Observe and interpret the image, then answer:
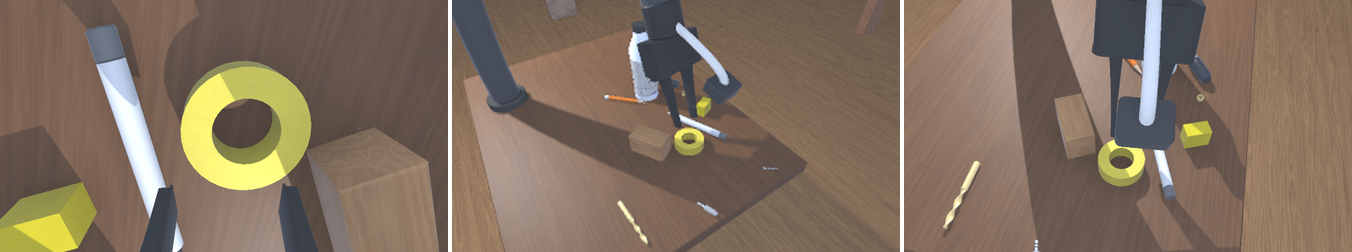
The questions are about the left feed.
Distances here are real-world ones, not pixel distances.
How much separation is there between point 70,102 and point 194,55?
0.213 feet

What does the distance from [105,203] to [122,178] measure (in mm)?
18

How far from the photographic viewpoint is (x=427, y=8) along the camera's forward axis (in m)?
0.15

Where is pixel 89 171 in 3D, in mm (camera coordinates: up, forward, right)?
(-24, 161, -71)

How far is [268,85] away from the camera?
13.3cm

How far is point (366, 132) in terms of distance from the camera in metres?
0.16

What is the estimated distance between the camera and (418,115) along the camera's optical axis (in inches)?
6.44

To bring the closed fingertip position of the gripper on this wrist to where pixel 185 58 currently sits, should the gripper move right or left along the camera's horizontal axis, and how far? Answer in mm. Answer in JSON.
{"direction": "left", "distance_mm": 20}

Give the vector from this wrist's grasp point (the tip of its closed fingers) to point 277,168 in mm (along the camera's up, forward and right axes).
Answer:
(8, 26, 24)

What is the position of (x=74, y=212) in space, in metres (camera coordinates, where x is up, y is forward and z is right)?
(-0.042, 0.149, -0.072)

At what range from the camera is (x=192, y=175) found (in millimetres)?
166

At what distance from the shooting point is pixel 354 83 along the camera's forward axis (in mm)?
155

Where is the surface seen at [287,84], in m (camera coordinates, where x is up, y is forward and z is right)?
(0.018, 0.134, 0.028)

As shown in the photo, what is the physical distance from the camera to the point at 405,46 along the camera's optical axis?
0.495 feet

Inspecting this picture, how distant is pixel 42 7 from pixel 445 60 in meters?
0.19

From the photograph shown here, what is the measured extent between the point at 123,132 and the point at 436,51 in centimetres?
15.8

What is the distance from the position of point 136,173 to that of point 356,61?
122 mm

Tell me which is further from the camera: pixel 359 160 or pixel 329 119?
pixel 329 119

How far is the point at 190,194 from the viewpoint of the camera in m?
0.17

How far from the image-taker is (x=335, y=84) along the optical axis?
15.5 centimetres

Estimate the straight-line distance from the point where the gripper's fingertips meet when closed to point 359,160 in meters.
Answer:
0.06

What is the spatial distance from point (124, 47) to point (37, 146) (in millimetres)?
68
